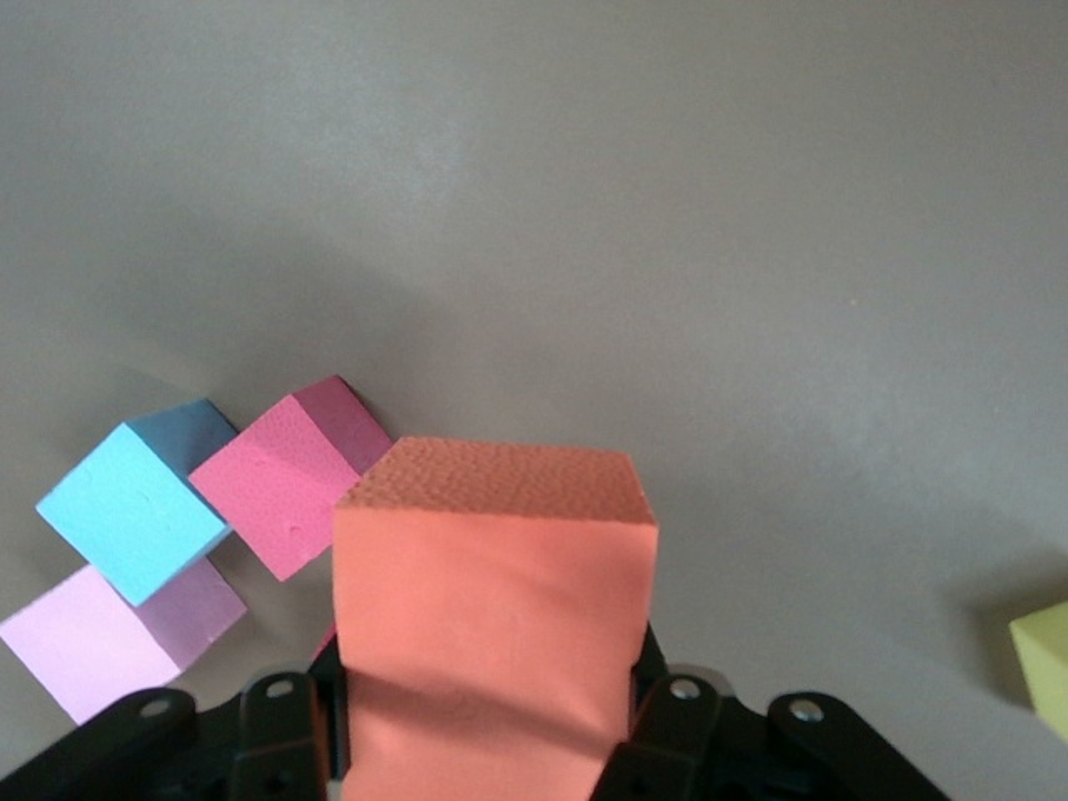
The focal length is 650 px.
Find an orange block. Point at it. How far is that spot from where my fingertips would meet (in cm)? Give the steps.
Where the fingertips would meet: pixel (498, 652), depth ≈ 16.4 cm
Orange block: pixel (494, 563), depth ≈ 11.4 cm
Ahead = object depth - fingertip depth = 11.4 - 16.4 = -5.0 cm
Right of the fingertips ≈ 0.3 cm
Down from the fingertips ≈ -3.5 cm
Straight-line distance = sqrt(ahead^2 + right^2 + down^2) = sqrt((-5.0)^2 + 0.3^2 + (-3.5)^2) = 6.1 cm
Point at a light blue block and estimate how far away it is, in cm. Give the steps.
Location: (127, 508)
Edges: (107, 439), (210, 548)
Size in pixels = sqrt((210 - 107)^2 + (548 - 439)^2) = 150 px
Actual size ≈ 6.1 cm
Distance from the camera = focal length * actual size / size in pixels = 650 * 6.1 / 150 = 26.4 cm
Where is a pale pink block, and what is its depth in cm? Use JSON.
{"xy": [90, 646], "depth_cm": 28.7}
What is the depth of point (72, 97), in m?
0.29
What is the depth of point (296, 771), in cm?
8.6
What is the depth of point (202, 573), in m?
0.33
